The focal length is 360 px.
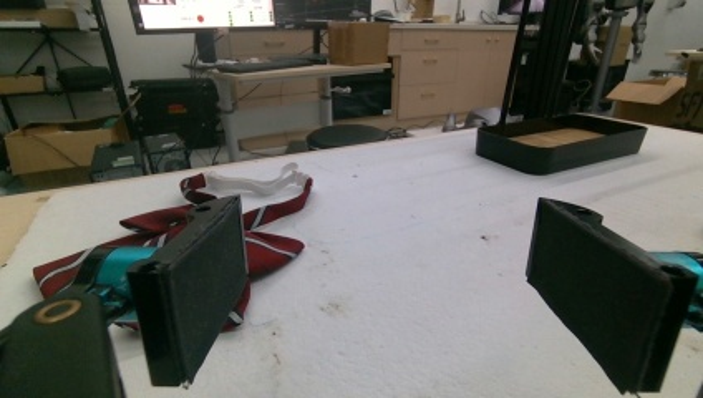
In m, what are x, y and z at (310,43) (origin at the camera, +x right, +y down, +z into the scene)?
(-0.279, -1.058, 2.448)

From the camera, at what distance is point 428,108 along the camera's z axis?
305.0 cm

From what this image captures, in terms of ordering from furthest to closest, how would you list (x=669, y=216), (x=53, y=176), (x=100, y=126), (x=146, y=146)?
(x=100, y=126) → (x=53, y=176) → (x=146, y=146) → (x=669, y=216)

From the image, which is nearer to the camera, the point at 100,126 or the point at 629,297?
the point at 629,297

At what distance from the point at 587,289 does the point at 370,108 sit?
2.888 m

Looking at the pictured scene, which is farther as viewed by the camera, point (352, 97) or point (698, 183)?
point (352, 97)

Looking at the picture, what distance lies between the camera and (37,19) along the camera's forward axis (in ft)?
7.104

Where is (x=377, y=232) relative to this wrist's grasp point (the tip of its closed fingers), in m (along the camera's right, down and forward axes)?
(0.009, 0.018, 0.154)

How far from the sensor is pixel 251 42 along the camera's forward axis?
2.291 m

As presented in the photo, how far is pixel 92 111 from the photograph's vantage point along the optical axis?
2.388 meters

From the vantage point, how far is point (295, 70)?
1470 millimetres

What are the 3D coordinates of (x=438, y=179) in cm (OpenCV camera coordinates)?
(8.7, -1.9, 36.2)

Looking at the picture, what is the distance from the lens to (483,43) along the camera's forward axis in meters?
3.017

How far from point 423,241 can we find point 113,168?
131.0cm

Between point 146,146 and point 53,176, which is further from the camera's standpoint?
point 53,176

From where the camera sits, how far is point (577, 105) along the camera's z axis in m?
3.153

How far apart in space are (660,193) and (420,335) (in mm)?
302

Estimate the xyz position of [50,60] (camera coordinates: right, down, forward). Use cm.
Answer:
(-200.3, -92.1, 237.5)

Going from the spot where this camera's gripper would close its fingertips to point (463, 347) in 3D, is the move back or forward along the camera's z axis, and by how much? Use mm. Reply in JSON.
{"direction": "forward", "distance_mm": 55}

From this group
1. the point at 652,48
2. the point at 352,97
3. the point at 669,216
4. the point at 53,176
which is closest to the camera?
the point at 669,216

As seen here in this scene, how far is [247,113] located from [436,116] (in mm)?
1835

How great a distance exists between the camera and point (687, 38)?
10.216ft

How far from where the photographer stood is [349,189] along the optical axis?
341mm

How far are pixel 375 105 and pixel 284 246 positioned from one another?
108.68 inches

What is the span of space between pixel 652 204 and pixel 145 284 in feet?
1.256

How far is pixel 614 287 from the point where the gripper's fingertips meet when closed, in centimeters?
6.1

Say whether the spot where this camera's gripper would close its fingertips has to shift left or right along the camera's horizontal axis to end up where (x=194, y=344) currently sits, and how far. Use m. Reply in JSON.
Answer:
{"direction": "left", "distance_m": 0.040}
